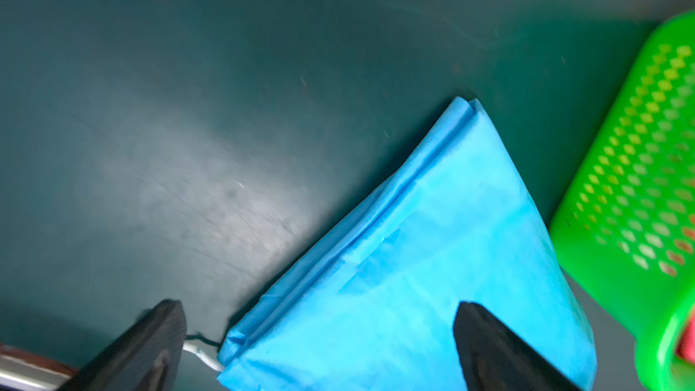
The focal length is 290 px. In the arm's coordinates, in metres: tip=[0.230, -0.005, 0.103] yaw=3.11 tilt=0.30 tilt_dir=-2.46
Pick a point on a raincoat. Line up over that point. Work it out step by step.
Raincoat: pixel (424, 255)
Where the gripper would land: (288, 204)
Error right in the image: about 0.092 m
Error up in the image: about -0.039 m
Image right, in the arm's axes = (cos(yaw), sin(yaw)) = (cos(3.11), sin(3.11)) = (-1.000, 0.032)
Image up, in the arm's axes = (-sin(yaw), cos(yaw)) = (-0.032, -1.000)
Move = error right * image right + error up * image up = 0.092 * (-1.000, 0.032) + (-0.039) * (-0.032, -1.000) = (-0.091, 0.042) m
Target = tip + move = (0.230, -0.005) + (-0.091, 0.042) = (0.139, 0.037) m
Distance to move = sqrt((-0.091)^2 + 0.042^2) = 0.100 m
Lined up already (within 0.02 m)? 0.100 >= 0.02, so no
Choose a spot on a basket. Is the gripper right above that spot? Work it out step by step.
Basket: pixel (644, 175)
Where the gripper would land: (288, 204)
Error right in the image: about 0.233 m
Error up in the image: about 0.014 m
Image right, in the arm's axes = (cos(yaw), sin(yaw)) = (cos(3.11), sin(3.11)) = (-1.000, 0.032)
Image up, in the arm's axes = (-sin(yaw), cos(yaw)) = (-0.032, -1.000)
Move = error right * image right + error up * image up = 0.233 * (-1.000, 0.032) + 0.014 * (-0.032, -1.000) = (-0.233, -0.007) m
Target = tip + move = (0.230, -0.005) + (-0.233, -0.007) = (-0.003, -0.012) m
Distance to move = sqrt((-0.233)^2 + (-0.007)^2) = 0.233 m
Lined up (within 0.02 m)? 0.233 >= 0.02, so no
